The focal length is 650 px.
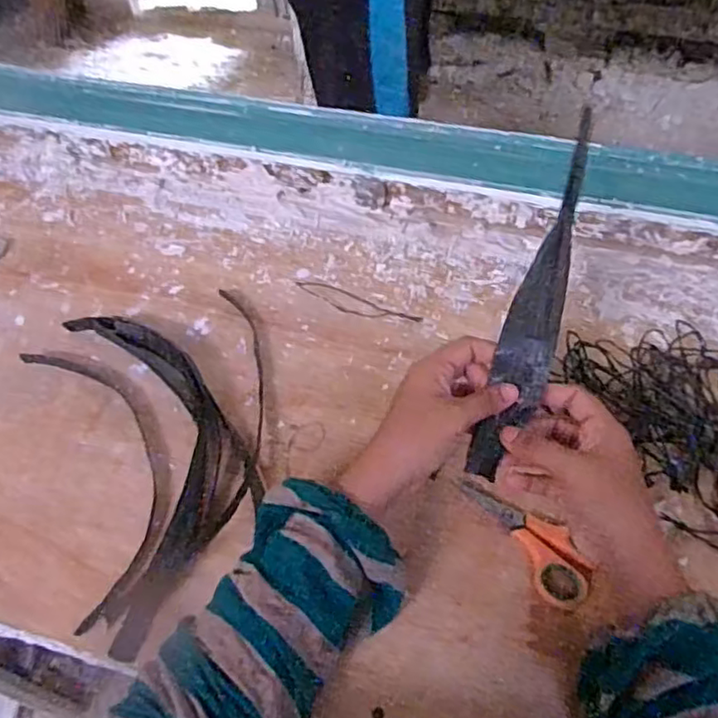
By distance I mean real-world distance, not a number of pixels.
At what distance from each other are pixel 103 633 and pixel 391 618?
0.644 ft

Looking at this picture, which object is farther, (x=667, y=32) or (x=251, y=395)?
(x=667, y=32)

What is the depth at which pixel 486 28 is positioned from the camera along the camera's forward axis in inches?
87.23

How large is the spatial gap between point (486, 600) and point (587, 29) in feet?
7.30

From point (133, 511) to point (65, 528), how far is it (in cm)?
5.2

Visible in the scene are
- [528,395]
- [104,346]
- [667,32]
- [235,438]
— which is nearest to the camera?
[528,395]

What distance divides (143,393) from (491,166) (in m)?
0.40

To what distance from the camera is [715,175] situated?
619 mm

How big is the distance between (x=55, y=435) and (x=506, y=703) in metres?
0.40

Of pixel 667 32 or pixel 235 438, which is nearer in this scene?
pixel 235 438

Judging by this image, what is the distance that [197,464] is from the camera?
499 millimetres

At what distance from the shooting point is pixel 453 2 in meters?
2.19

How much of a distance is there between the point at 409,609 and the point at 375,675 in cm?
4.8

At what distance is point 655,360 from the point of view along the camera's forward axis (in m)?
0.54

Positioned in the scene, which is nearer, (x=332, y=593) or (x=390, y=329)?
(x=332, y=593)

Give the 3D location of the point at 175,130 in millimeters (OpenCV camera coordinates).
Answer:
(-204, -253, 716)

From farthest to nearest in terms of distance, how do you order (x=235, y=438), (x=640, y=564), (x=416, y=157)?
(x=416, y=157) > (x=235, y=438) > (x=640, y=564)

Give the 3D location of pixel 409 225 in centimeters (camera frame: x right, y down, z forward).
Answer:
(5.2, -13.7, 66.5)

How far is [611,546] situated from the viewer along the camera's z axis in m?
0.40

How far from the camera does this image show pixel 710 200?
0.61m

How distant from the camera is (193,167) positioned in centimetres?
73.6

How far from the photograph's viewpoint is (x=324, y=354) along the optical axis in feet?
1.90

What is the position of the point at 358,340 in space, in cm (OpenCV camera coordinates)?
(0.0, -1.7, 58.8)
